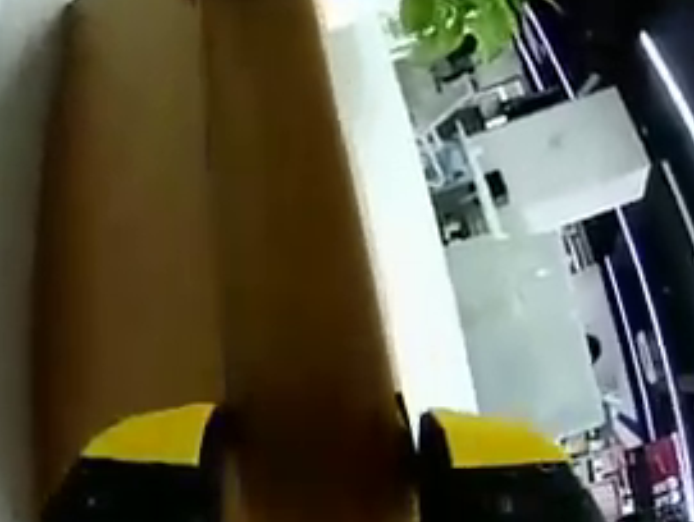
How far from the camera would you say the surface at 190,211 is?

Approximately 5.8 in

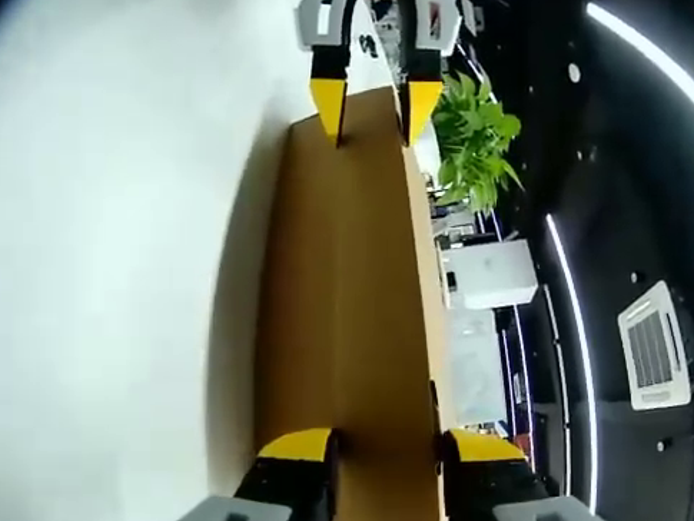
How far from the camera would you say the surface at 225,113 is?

Approximately 6.2 in

